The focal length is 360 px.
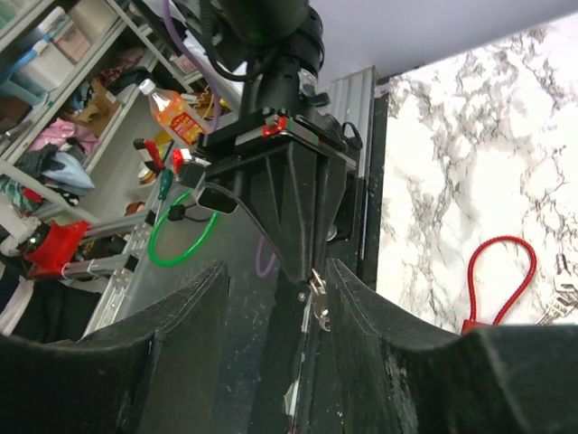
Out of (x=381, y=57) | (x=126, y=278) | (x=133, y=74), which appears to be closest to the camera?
(x=381, y=57)

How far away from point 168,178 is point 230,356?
0.52 meters

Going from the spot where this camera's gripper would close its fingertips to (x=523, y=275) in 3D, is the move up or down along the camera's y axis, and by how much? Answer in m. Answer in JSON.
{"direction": "down", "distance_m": 0.038}

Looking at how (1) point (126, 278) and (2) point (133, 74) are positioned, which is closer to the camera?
(1) point (126, 278)

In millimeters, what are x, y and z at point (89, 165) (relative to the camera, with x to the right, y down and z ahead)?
(-1106, -296, 1930)

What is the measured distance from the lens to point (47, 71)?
1865 millimetres

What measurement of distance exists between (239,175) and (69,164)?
188.7 cm

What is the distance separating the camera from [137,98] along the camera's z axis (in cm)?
265.8

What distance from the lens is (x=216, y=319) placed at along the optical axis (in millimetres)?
114

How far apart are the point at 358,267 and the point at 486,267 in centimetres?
15.5

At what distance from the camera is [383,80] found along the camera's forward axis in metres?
0.69

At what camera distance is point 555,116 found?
1.442 ft

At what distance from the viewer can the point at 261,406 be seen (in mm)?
434

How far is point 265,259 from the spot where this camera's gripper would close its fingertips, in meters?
0.42

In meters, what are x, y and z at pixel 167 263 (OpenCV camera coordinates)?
(-0.242, 0.087, 0.693)

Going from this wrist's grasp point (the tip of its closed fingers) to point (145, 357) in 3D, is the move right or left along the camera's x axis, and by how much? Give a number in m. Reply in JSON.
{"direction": "left", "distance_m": 0.019}

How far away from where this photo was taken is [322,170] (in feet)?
0.73

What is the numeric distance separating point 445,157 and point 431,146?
3.5cm

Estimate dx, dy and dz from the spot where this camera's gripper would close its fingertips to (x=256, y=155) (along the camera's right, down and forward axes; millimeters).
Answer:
(-16, -60, 78)

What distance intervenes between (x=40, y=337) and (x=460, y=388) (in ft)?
3.22

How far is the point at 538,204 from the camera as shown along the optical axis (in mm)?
393

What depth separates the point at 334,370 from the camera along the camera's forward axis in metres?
0.41

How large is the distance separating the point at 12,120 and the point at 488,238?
2.33 metres

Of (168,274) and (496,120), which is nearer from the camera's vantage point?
(496,120)

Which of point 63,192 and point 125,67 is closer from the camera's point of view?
point 63,192

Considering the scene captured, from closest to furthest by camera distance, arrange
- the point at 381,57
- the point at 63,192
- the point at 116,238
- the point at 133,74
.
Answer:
the point at 381,57, the point at 116,238, the point at 63,192, the point at 133,74

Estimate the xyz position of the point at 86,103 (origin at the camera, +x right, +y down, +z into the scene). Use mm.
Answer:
(-1190, -668, 2036)
